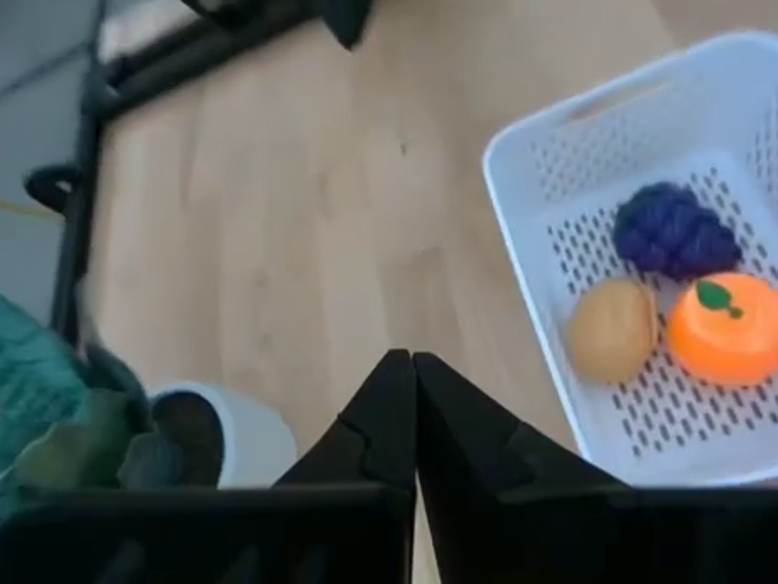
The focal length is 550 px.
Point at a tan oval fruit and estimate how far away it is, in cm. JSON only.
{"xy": [611, 329], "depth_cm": 28.2}
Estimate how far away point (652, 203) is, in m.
0.283
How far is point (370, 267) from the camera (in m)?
0.396
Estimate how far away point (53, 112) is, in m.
2.289
